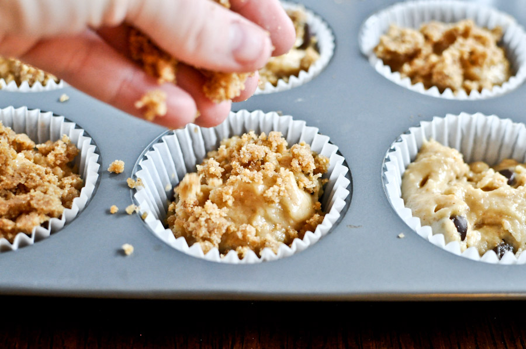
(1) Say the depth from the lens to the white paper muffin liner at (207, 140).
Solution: Roughly 10.1in
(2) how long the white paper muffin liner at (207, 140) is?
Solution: Roughly 2.8in
